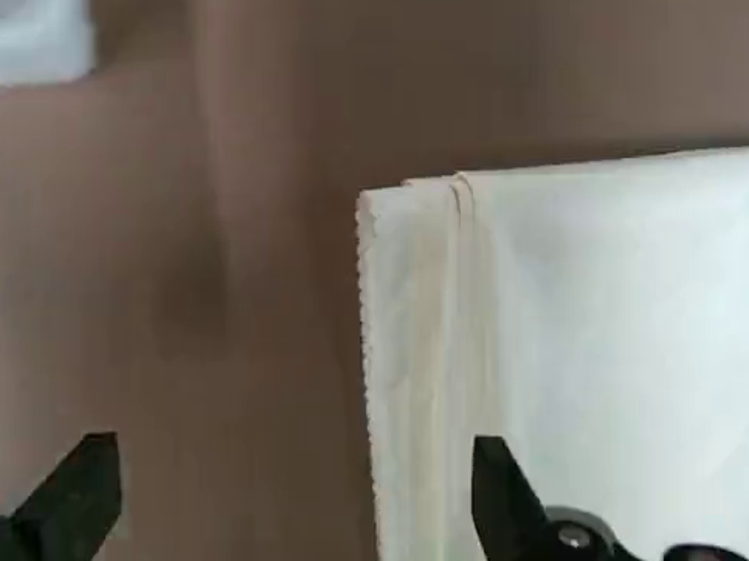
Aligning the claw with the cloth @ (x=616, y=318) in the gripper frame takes 135 mm to the right and 5 mm up.
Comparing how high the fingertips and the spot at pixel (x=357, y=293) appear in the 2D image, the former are lower.
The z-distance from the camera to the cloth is 271 mm.
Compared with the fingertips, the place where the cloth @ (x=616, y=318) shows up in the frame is higher.
